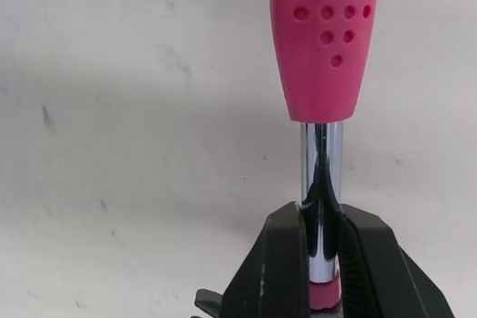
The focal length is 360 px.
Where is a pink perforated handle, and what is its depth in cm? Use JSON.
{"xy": [322, 2], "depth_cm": 7.0}
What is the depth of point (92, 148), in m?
0.131
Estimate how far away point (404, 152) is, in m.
0.140
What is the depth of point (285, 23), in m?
0.074
